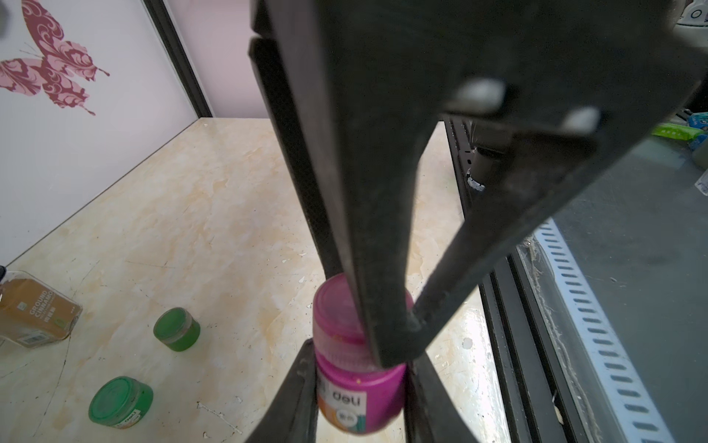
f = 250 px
Please estimate how far pixel [562, 372] lies from pixel [372, 377].
A: 11.4 in B: 7.6 in
Answer:
A
Range to pixel [221, 228]?
A: 4.4 in B: 16.3 in C: 8.4 in
Answer:
B
Is pixel [529, 341] at less than 4 in from the camera?
A: No B: Yes
Answer:
A
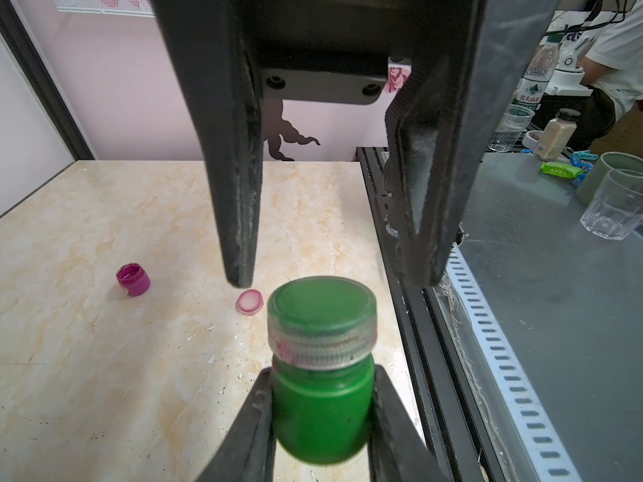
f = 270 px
Please estimate how far pixel [328, 347] lies from pixel [492, 401].
A: 58.5 in B: 12.6 in C: 21.1 in D: 35.1 in
Answer:
B
Range to pixel [248, 376]?
A: 19.5 in B: 12.2 in
Answer:
B
Is pixel [230, 352] at less than 30 in from the camera?
A: Yes B: No
Answer:
A
